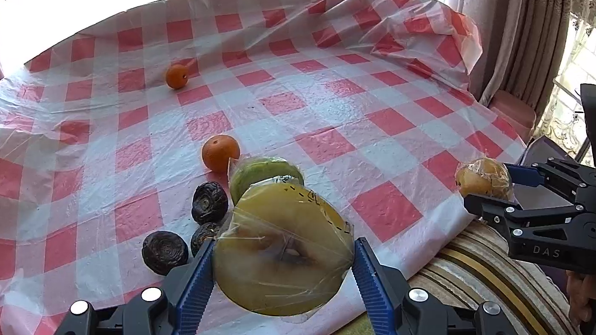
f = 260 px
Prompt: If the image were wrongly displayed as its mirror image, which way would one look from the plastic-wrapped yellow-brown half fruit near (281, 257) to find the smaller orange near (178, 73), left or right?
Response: Right

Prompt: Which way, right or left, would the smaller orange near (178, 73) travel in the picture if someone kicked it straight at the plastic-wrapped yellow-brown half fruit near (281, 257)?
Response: Right

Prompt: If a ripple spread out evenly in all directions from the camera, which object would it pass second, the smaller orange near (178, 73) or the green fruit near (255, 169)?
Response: The smaller orange

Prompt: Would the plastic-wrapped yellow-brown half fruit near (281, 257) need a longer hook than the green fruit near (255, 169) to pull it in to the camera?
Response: No

